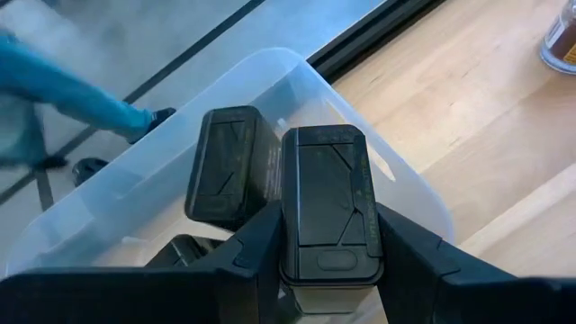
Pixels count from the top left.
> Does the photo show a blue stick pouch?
No
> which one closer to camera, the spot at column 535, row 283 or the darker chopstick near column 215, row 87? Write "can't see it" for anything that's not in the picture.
can't see it
> Where in the image do you see a dark blocky spice jar, and how far from the camera (in centimetres)? Write "can't see it" for anything that's not in the picture.
column 325, row 194, 9 cm
> Which of the spot at column 77, row 238 and the spot at column 401, row 248 is the camera farther from?
The spot at column 77, row 238 is the more distant one.
